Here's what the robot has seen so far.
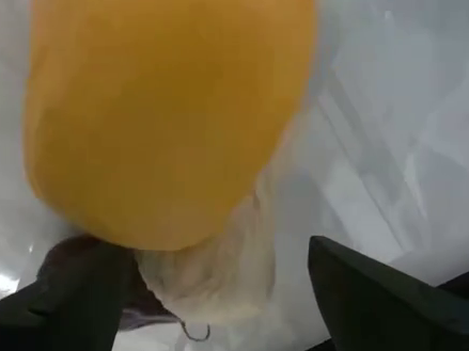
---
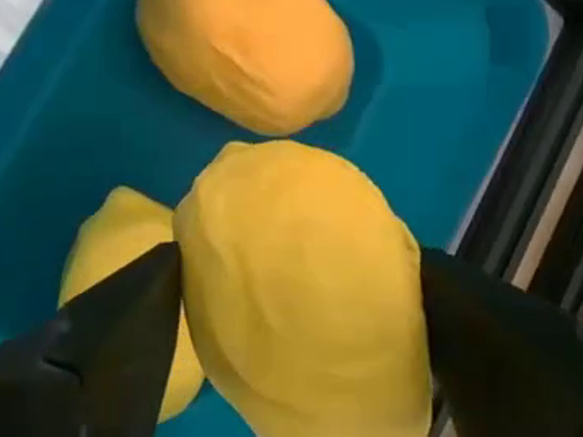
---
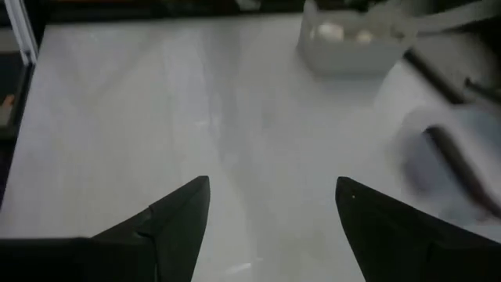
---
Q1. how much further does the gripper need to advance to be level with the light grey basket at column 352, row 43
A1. 0.37m.

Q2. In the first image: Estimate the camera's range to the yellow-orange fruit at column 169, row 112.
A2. 0.05m.

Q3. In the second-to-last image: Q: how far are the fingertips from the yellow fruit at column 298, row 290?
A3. 0.02m.

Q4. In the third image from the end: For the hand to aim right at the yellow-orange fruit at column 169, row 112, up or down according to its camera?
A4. Up.

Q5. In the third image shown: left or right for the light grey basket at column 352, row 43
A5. Right.

